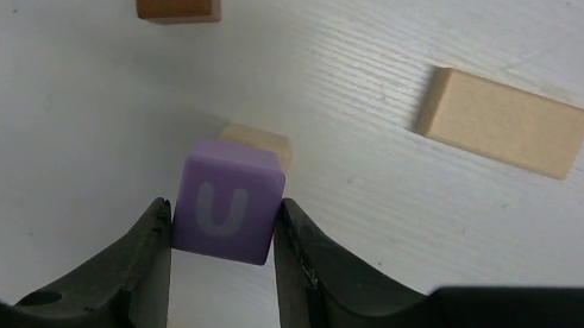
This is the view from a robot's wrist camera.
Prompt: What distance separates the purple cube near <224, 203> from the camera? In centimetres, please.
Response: 13.7 cm

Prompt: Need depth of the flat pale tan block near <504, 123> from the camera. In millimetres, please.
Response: 182 mm

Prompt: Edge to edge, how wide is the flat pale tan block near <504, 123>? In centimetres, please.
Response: 2.9 cm

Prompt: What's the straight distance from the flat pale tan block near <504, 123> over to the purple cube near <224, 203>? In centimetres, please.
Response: 12.1 cm

